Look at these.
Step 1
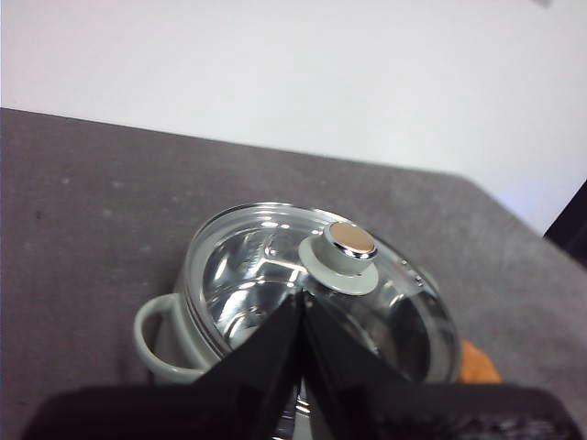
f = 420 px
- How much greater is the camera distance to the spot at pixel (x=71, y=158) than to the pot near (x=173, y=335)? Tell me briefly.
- 12.4 in, approximately.
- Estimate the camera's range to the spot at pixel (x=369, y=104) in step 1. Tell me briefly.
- It's 37.1 in away.
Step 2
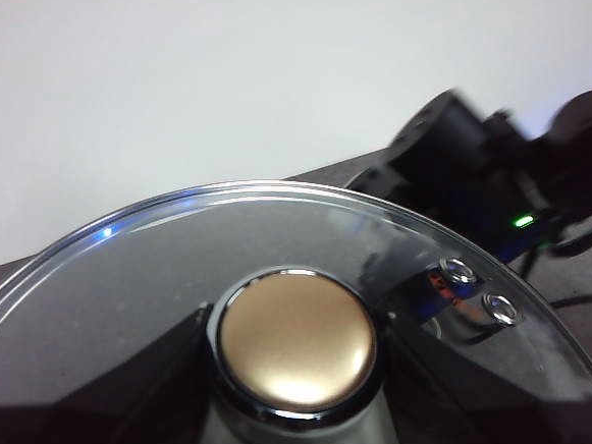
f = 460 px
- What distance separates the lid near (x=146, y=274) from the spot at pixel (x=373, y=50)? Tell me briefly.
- I get 34.7 in.
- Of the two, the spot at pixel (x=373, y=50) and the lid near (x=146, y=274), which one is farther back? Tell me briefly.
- The spot at pixel (x=373, y=50) is further.
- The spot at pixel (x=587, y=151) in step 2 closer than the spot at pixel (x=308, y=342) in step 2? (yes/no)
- No
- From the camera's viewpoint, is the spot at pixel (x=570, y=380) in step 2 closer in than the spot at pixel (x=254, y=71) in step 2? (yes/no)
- Yes
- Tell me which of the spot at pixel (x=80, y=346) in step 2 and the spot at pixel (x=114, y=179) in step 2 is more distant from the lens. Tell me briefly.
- The spot at pixel (x=114, y=179) in step 2 is deeper.
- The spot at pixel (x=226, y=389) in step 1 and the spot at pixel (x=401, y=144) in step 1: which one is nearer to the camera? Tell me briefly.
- That would be the spot at pixel (x=226, y=389) in step 1.
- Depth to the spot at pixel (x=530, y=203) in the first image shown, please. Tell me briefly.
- 56.9 in from the camera.
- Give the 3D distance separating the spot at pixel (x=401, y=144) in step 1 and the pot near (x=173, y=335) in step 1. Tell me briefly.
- It comes to 34.5 in.
